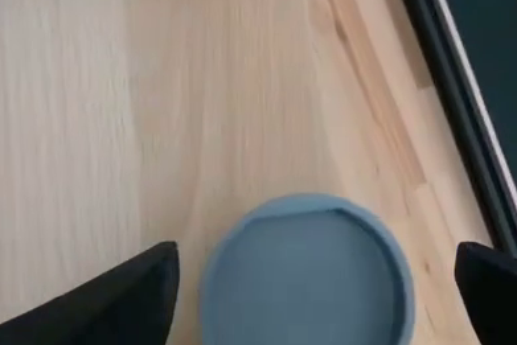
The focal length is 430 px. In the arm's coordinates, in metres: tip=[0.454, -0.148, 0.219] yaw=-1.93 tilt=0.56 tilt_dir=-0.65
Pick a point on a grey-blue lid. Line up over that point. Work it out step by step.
Grey-blue lid: at (306, 295)
Going straight down, the gripper lands at: (307, 256)
Offset right in the picture ≈ 0.000 m
Offset up in the picture ≈ -0.011 m
Picture right, in the arm's axes = (cos(yaw), sin(yaw)) = (cos(-1.93), sin(-1.93)) = (-0.352, -0.936)
Picture up, in the arm's axes = (-sin(yaw), cos(yaw)) = (0.936, -0.352)
Move = offset right × picture right + offset up × picture up = 0.000 × (-0.352, -0.936) + (-0.011) × (0.936, -0.352) = (-0.010, 0.004) m
Target = tip + move = (0.454, -0.148) + (-0.010, 0.004) = (0.444, -0.144) m
Distance to move = √((-0.010)² + 0.004²) = 0.011 m
Lined up to begin with (within 0.02 m)? 0.011 < 0.02, so yes
